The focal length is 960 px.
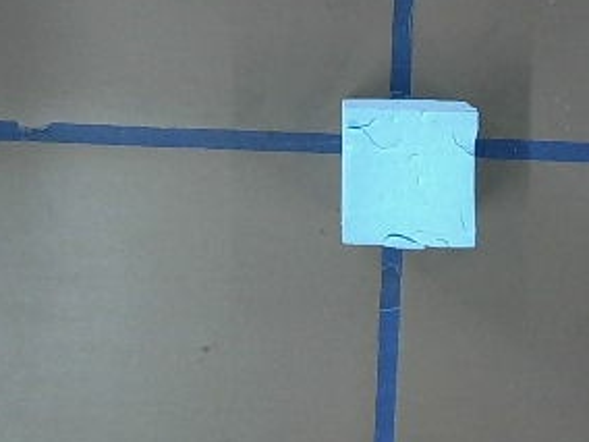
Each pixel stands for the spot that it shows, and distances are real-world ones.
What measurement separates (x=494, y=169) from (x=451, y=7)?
0.269 ft

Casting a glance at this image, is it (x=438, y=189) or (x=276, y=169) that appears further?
(x=276, y=169)

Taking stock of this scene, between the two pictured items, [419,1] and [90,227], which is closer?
[419,1]

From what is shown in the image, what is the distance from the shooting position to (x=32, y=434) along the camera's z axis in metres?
0.52

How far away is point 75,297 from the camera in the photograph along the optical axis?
1.638ft

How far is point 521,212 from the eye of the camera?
0.48 metres

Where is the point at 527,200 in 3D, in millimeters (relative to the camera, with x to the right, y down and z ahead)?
(115, -10, 474)

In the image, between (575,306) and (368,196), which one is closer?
(368,196)

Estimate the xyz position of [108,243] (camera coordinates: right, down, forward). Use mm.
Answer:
(-93, 11, 492)

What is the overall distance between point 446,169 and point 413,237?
3.3 cm

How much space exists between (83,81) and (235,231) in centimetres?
10.5

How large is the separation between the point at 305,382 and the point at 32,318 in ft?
0.47

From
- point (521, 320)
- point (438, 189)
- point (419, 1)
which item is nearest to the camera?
point (438, 189)

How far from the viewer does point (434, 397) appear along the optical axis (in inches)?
19.62

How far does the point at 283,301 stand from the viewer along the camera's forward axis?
1.617ft

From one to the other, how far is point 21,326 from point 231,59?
6.90 inches

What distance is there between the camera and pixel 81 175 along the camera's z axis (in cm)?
48.6

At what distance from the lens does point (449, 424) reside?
501 mm

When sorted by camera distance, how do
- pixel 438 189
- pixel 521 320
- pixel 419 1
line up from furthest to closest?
pixel 521 320
pixel 419 1
pixel 438 189

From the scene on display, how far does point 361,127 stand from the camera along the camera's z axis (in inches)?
16.23

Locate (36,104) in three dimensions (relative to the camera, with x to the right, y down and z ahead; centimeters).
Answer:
(-12.8, -5.8, 48.0)

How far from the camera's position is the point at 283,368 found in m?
0.50

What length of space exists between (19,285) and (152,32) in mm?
146
